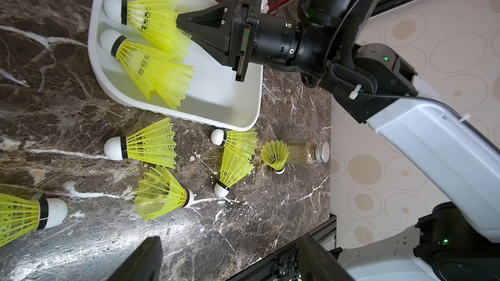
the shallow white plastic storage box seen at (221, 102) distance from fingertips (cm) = 28.2
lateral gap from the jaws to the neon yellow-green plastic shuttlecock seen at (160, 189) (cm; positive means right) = -10.0
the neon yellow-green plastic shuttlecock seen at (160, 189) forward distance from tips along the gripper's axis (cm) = 15.1
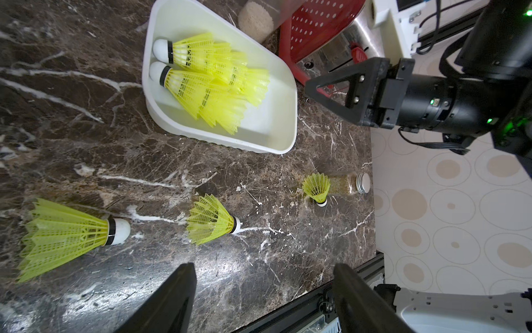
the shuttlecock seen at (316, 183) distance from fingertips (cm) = 37.2
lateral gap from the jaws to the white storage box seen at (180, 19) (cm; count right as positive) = -10.9
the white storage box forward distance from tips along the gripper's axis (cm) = 23.9
